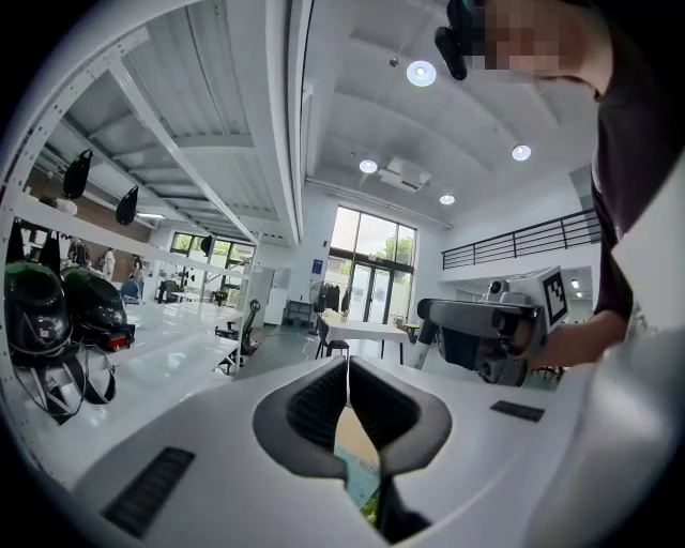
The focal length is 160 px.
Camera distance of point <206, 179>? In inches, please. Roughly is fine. ~81in.
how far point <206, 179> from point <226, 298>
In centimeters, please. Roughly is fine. ~218cm.
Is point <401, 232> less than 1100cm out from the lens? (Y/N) Y.
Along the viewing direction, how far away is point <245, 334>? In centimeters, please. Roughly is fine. ~208cm.
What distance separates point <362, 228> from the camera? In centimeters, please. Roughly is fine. ~614cm.
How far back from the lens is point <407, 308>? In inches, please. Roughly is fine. ~250in.
